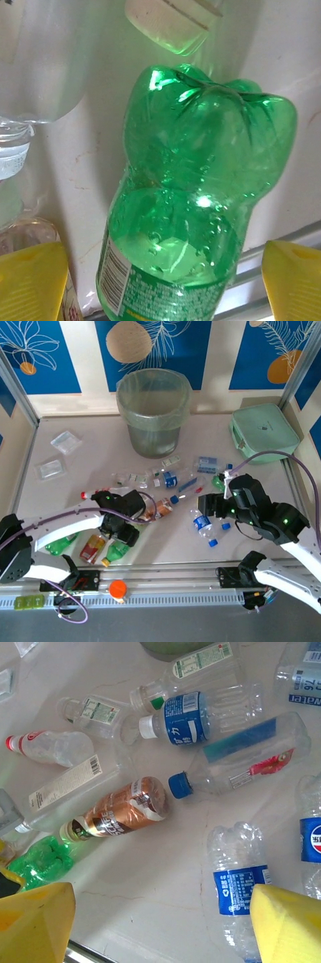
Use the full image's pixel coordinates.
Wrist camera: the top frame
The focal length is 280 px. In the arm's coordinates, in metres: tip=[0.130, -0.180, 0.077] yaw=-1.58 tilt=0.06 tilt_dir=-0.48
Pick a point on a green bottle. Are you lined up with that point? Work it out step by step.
Green bottle: at (195, 195)
Where the gripper would land: (163, 245)
Offset right in the picture ≈ 0.011 m
Offset up in the picture ≈ 0.019 m
Picture right, in the arm's axes = (cos(yaw), sin(yaw)) = (cos(-1.58), sin(-1.58)) = (-0.009, -1.000)
Picture up, in the arm's axes = (-sin(yaw), cos(yaw)) = (1.000, -0.009)
Move = offset right × picture right + offset up × picture up = 0.011 × (-0.009, -1.000) + 0.019 × (1.000, -0.009) = (0.019, -0.011) m
New position = tip + move = (0.130, -0.180) + (0.019, -0.011) = (0.149, -0.191) m
Length of the move = √(0.019² + (-0.011)²) = 0.022 m
Lined up (within 0.02 m)? 0.022 ≥ 0.02, so no
